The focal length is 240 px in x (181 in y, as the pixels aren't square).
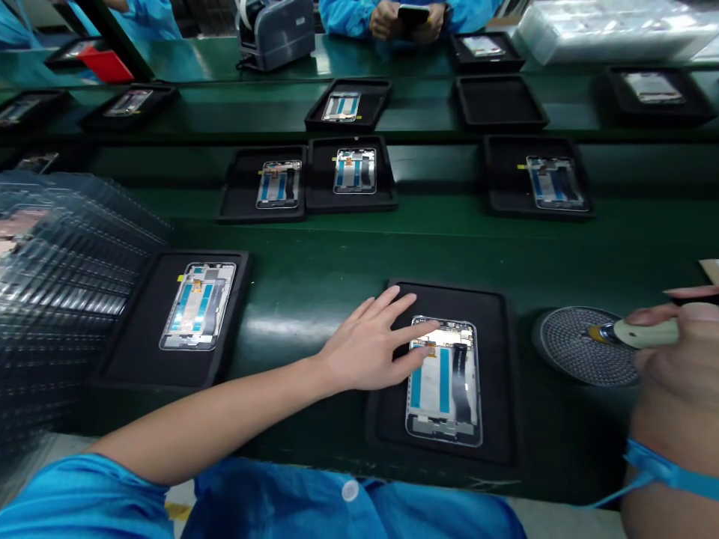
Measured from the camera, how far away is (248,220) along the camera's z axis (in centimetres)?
38.7

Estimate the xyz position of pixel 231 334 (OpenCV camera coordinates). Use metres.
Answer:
(-0.168, 0.114, 0.292)

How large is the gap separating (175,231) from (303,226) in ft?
0.73

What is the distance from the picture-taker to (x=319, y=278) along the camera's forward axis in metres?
0.35

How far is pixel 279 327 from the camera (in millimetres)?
312

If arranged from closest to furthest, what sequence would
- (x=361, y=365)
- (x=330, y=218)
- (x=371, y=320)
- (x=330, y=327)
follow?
(x=361, y=365)
(x=371, y=320)
(x=330, y=327)
(x=330, y=218)

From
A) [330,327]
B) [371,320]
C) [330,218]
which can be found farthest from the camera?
[330,218]

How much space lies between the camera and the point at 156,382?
250 mm

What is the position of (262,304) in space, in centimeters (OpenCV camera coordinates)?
(-14.0, 6.8, 32.7)

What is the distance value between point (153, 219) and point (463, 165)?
578mm

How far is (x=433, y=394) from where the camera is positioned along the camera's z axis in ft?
0.92

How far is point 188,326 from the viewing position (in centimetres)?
29.0

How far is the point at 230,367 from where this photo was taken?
0.29 metres

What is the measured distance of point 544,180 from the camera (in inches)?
18.15

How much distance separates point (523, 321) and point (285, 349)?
319 mm

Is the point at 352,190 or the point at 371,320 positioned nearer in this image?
the point at 371,320

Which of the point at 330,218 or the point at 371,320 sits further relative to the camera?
the point at 330,218

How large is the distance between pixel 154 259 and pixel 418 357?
41.9 cm

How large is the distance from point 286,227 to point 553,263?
41.1cm

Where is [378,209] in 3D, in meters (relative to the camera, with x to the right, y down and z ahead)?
(0.029, -0.135, 0.417)

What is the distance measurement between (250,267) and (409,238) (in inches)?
10.09

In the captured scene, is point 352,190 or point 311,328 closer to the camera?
point 311,328

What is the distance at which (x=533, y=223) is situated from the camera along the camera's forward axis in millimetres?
422
